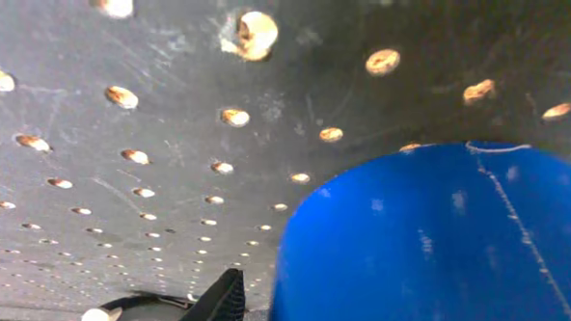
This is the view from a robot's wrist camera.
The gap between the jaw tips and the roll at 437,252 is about 1.9 inches.
